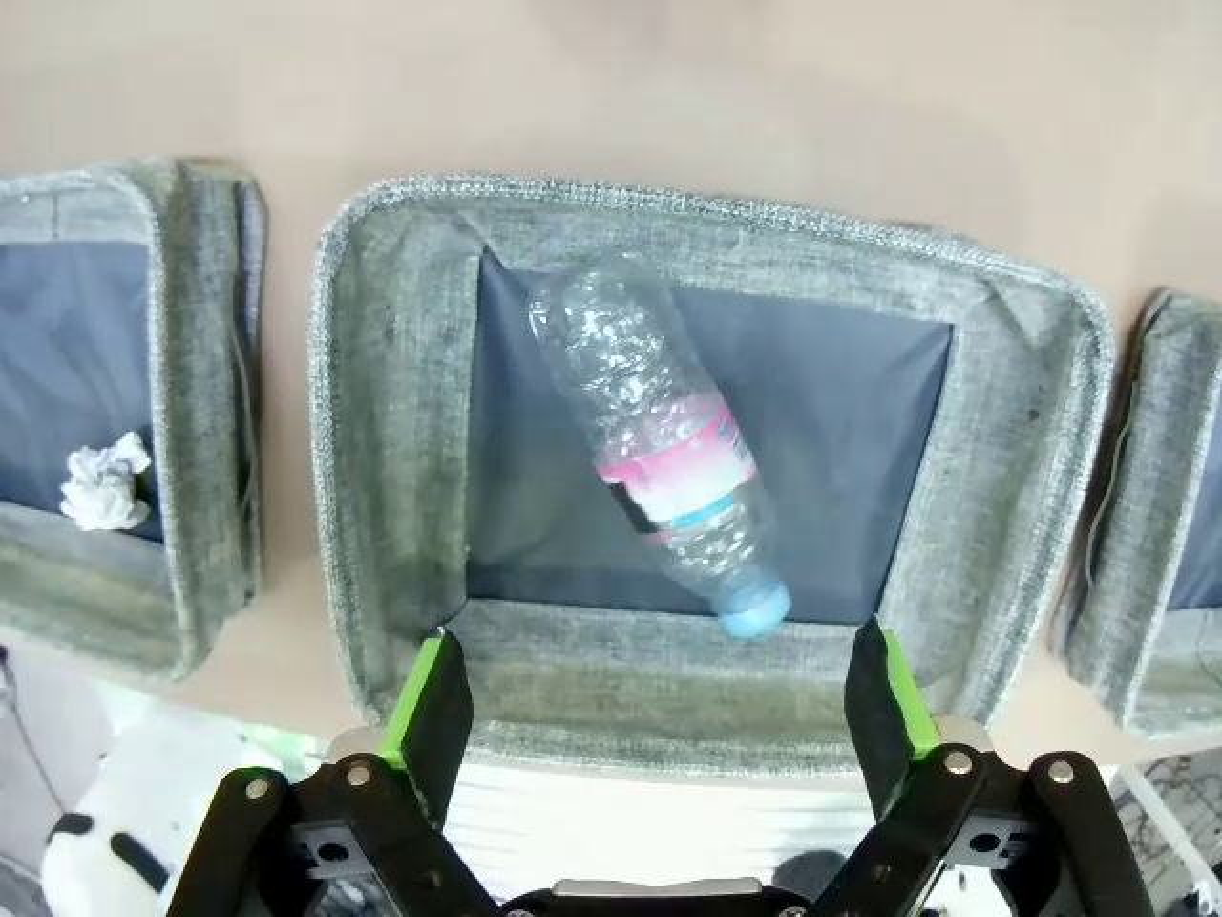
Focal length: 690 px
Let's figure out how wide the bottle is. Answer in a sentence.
The real width of the bottle is roughly 5.3 cm.

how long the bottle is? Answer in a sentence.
The overall length of the bottle works out to 16.7 cm.

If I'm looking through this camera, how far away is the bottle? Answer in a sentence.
From the lens, the bottle is about 25.1 cm away.

